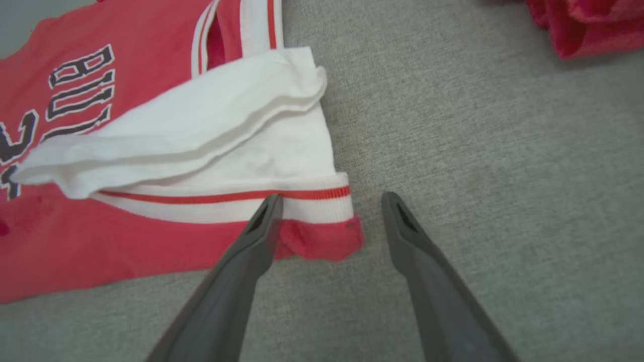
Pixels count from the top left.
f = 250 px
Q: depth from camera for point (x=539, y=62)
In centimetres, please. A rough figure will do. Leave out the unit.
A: 11
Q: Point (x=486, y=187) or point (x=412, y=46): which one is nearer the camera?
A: point (x=486, y=187)
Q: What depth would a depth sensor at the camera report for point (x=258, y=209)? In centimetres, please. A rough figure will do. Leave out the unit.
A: 9
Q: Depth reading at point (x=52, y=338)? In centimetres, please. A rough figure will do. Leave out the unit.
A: 12
